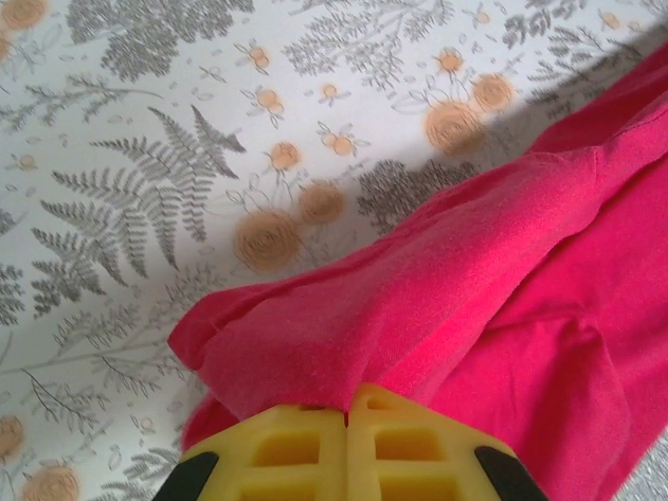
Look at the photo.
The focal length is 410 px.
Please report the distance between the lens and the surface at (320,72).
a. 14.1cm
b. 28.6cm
b
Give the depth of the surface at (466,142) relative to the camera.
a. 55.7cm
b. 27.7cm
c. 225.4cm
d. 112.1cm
b
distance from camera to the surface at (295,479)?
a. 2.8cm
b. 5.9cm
b
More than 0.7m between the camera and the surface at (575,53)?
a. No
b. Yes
a
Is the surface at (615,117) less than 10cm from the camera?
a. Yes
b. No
b
